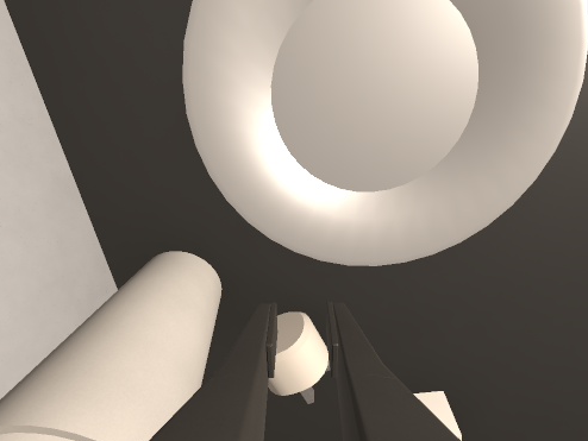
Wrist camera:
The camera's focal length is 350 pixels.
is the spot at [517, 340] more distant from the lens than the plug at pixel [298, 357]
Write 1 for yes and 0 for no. 1
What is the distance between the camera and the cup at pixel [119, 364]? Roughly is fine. 12 cm.
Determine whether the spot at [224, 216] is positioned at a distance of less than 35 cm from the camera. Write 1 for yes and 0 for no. 1
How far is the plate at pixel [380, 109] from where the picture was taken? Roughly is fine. 16 cm.
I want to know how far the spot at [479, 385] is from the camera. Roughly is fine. 23 cm.
